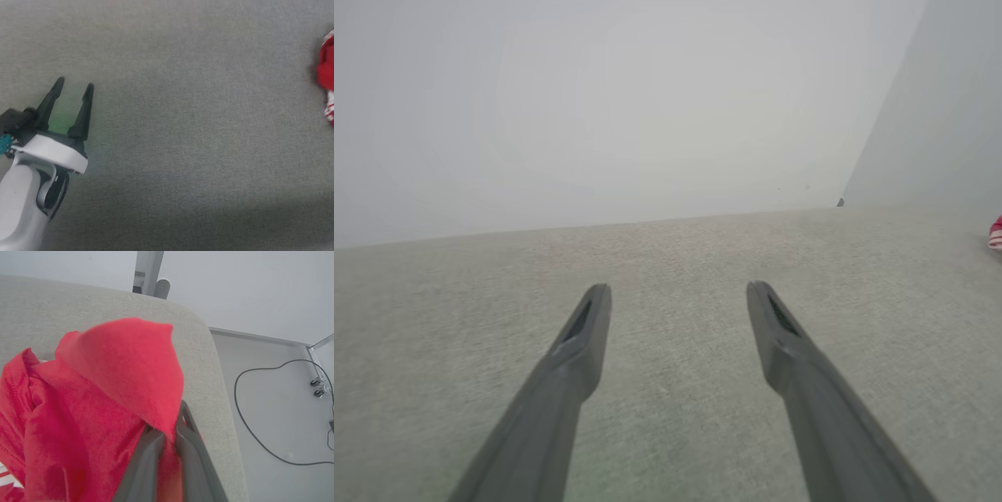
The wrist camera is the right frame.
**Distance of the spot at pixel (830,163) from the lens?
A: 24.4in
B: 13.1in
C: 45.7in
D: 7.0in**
A

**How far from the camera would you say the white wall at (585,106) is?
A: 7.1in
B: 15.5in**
B

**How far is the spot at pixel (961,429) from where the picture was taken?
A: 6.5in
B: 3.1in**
A

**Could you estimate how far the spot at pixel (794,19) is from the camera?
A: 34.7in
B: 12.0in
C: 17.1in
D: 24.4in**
C

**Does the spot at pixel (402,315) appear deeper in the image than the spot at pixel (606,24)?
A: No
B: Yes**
A

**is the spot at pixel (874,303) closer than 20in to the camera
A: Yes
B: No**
A

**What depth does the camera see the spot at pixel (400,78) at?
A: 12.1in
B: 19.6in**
A

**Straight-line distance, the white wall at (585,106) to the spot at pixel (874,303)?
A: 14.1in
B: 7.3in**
A

